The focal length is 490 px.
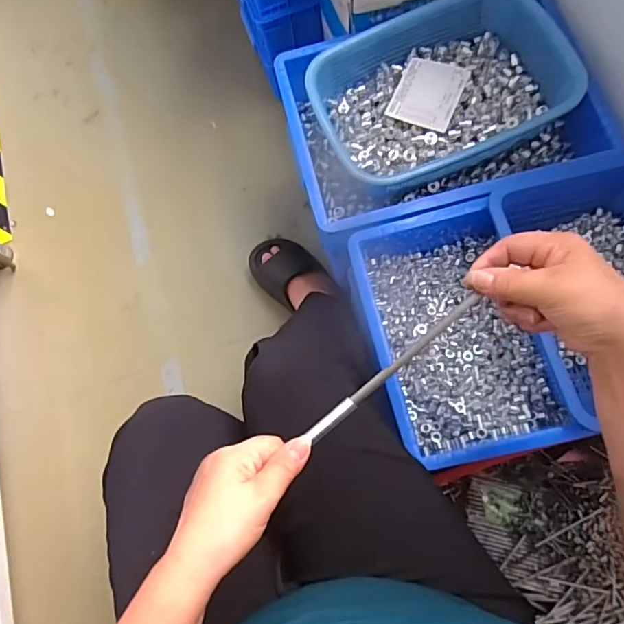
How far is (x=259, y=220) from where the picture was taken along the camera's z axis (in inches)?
39.44

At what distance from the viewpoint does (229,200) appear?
1010mm

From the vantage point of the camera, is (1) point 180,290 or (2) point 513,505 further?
(1) point 180,290

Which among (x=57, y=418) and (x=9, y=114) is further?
(x=9, y=114)

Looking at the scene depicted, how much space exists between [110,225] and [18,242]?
206mm

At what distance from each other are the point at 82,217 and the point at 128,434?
732 mm

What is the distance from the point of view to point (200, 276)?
960 millimetres

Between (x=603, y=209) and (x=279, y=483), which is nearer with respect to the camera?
(x=279, y=483)

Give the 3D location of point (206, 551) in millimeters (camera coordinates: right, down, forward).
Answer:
(-72, 162, 329)

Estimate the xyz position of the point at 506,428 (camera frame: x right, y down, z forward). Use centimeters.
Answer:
(23.7, 14.2, 60.0)

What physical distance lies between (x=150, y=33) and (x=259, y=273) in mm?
754

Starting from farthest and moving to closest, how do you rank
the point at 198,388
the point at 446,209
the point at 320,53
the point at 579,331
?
the point at 198,388 > the point at 320,53 > the point at 446,209 > the point at 579,331

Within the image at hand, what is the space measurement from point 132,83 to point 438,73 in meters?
0.795

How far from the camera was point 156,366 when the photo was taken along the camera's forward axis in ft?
3.115

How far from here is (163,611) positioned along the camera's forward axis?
315 mm

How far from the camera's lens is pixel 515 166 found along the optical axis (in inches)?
28.46

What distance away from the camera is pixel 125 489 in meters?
0.478

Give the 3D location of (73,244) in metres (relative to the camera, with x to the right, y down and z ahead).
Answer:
(-0.515, -0.147, 1.041)

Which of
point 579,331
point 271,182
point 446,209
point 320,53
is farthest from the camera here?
point 271,182

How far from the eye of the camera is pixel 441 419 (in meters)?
0.621

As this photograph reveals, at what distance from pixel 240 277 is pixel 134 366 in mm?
275

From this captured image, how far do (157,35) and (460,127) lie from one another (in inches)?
35.50

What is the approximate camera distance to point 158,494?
1.418 feet
